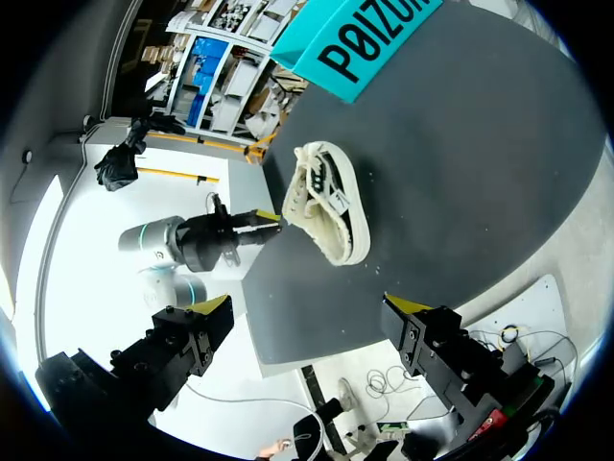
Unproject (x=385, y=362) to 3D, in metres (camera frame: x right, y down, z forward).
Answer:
(0.482, 0.843, 1.002)

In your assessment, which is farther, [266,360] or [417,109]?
[266,360]

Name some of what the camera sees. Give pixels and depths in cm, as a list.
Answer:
- shoe (326, 206): 30.1 cm

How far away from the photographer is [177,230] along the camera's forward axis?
297 millimetres

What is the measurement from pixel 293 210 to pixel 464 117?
32.4cm

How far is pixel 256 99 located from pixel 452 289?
2.769 meters

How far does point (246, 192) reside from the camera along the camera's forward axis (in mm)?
597

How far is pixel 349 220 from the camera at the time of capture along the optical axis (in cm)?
30.9

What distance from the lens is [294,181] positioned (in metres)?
0.368

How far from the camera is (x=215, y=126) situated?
78.51 inches

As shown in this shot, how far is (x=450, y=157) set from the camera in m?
0.215

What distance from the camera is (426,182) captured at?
247mm

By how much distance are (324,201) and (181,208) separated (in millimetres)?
1986

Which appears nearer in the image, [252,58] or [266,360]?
[266,360]

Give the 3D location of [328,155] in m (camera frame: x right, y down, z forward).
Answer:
(0.036, -0.132, 0.349)

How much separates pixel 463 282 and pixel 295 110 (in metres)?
0.634

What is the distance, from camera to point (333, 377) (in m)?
1.318

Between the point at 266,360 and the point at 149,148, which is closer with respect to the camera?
the point at 266,360
